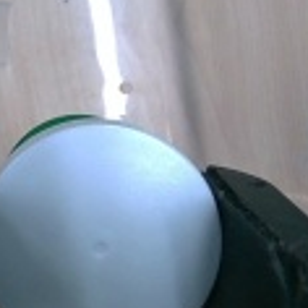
Query: Figure out whether point column 207, row 42 or the small round container at pixel column 98, row 238 is nearer the camera.
a) point column 207, row 42
b) the small round container at pixel column 98, row 238
Result: b)
Query: Which is farther out, point column 9, row 186 or point column 82, row 87?
a) point column 9, row 186
b) point column 82, row 87
Result: b)
Query: If you stretched a string from the small round container at pixel column 98, row 238 straight to point column 9, row 186, how long would it be?
Result: 1.7 cm
Query: How much distance separates the camera from point column 194, row 228?
a) 9.5 cm
b) 6.7 cm
c) 4.7 cm
Result: a)
Query: I'd like the distance from the camera to point column 215, row 293.
a) 9.8 cm
b) 5.5 cm
Result: a)
Query: Estimate the distance between the camera and point column 278, row 238.
a) 5.9 cm
b) 8.3 cm
Result: b)
